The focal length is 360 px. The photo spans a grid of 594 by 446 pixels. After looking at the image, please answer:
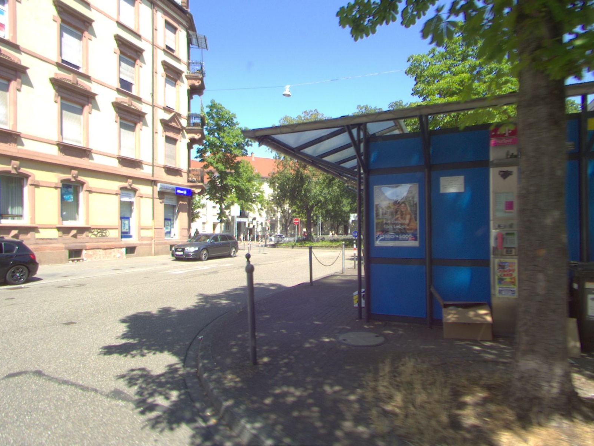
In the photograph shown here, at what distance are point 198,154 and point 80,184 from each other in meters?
12.8

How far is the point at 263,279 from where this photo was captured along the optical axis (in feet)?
37.8

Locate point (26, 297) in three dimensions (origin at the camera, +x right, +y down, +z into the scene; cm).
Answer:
(-635, 167, 829)

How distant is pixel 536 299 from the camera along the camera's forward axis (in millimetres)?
4256

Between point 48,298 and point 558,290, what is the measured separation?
921cm

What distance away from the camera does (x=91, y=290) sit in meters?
9.07

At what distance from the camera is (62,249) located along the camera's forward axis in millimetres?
16689

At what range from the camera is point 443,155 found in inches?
203

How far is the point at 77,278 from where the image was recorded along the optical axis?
477 inches

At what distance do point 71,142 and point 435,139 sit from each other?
59.6 feet

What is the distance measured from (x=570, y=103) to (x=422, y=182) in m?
2.82

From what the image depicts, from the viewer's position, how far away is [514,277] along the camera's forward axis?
15.0ft

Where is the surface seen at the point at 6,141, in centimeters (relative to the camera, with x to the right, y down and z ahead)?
(-1213, -325, 1477)

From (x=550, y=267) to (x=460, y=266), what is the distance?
105 inches

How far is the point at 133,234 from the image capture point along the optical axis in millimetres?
21388

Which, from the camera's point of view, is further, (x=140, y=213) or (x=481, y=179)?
(x=140, y=213)

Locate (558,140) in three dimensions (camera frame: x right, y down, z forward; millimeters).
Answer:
(1700, -514, 2460)

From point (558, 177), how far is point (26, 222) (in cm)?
1892

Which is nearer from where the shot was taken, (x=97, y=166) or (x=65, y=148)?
(x=65, y=148)

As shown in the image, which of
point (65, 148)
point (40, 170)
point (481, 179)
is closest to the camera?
point (481, 179)

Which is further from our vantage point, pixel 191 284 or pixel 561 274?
pixel 191 284

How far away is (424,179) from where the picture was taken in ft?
17.3

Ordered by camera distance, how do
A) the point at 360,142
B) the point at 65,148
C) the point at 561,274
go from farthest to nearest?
the point at 65,148, the point at 360,142, the point at 561,274
